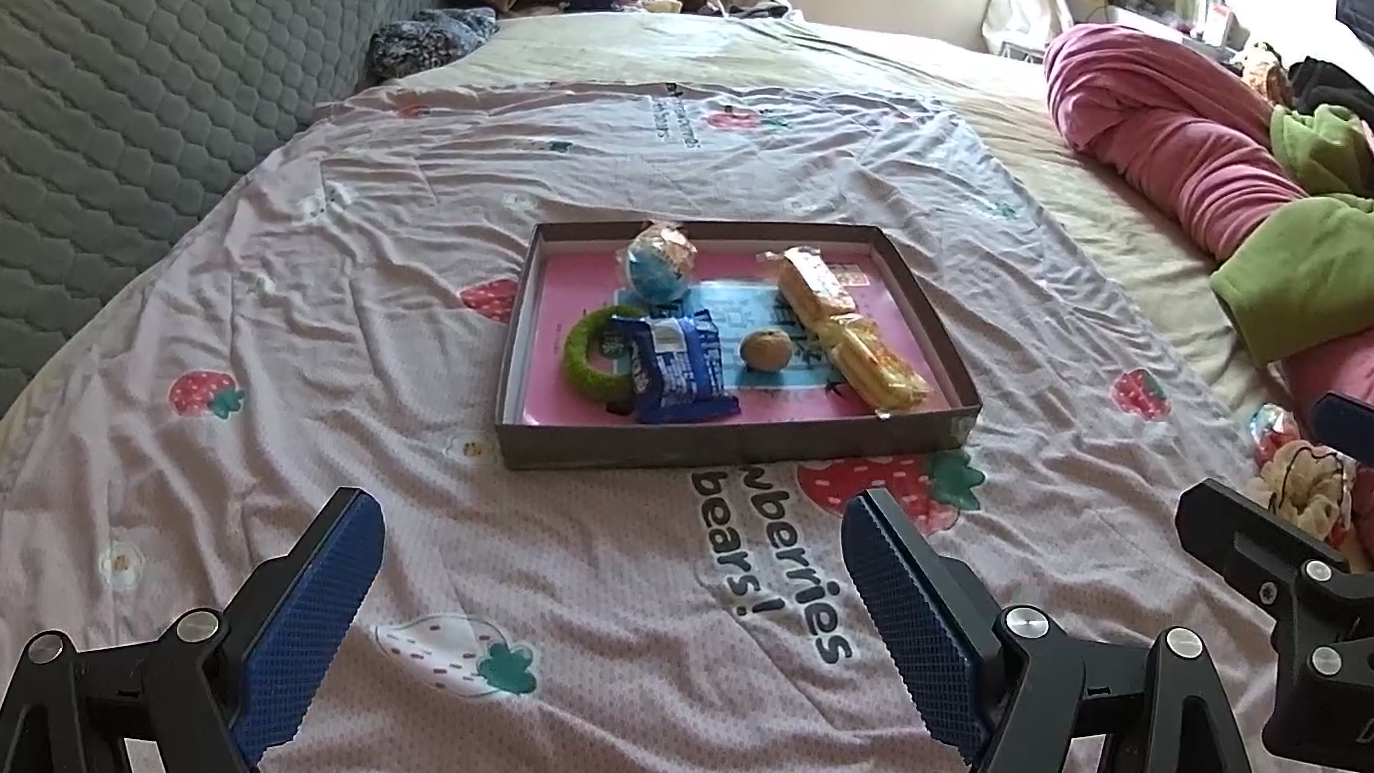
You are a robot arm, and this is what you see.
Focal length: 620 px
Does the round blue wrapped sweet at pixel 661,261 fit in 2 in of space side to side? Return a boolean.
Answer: False
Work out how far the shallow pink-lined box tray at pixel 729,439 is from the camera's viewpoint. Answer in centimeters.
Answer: 34.8
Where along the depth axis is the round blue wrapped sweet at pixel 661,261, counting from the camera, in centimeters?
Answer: 44.6
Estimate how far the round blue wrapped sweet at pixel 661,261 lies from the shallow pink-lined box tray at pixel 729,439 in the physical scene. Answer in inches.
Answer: 6.0
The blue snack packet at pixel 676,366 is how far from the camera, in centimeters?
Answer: 37.2
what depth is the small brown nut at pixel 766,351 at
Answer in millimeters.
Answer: 399
